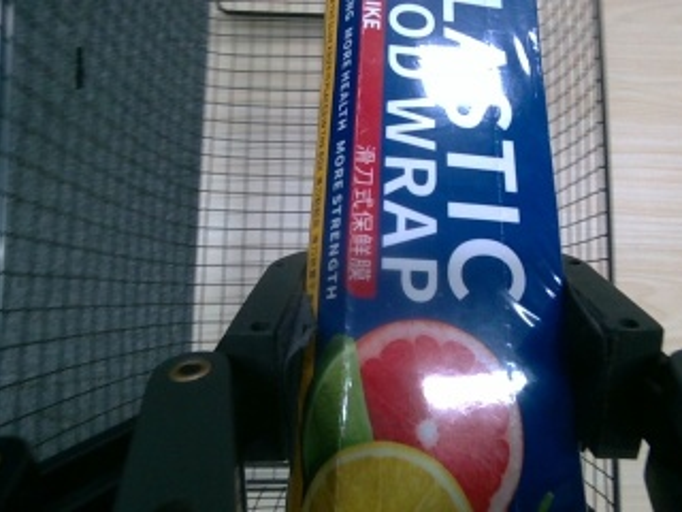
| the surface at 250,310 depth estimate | 81 millimeters |
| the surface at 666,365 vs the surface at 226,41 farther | the surface at 226,41 |
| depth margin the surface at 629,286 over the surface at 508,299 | 265 millimeters |
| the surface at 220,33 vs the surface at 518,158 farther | the surface at 220,33 |
